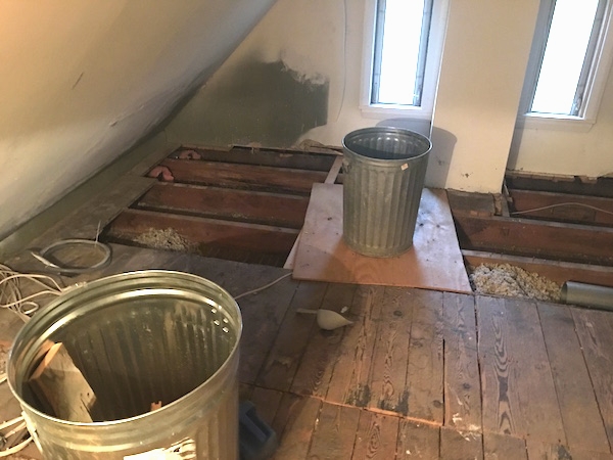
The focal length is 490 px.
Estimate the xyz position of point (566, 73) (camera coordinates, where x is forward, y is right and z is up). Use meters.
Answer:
(2.98, 1.57, 0.95)

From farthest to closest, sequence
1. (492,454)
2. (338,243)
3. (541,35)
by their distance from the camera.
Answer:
(541,35) > (338,243) > (492,454)

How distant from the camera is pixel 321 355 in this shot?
1792mm

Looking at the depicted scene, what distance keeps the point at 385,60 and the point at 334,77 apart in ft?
1.11

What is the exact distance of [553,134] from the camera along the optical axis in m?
3.04

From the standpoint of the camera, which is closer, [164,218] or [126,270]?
[126,270]

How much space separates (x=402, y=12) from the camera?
9.72 feet

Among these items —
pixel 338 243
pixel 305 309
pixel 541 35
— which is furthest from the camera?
pixel 541 35

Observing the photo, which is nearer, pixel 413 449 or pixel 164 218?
pixel 413 449

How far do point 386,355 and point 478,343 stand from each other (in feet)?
1.18

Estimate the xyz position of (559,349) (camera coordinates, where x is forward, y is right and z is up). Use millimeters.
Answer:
(1821, 934, -440)

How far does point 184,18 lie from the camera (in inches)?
71.3

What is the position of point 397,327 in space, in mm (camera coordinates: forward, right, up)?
(1917, 356, -379)

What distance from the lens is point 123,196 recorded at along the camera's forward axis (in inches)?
114

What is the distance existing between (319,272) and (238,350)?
121 centimetres

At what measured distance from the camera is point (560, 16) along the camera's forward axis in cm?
282

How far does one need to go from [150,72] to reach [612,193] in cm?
272

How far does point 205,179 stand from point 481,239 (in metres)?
1.76

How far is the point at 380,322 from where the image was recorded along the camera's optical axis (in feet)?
6.38

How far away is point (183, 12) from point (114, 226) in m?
1.40

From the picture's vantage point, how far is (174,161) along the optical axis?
329 cm

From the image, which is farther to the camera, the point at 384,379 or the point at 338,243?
the point at 338,243

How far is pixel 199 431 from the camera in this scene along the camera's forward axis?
0.99m
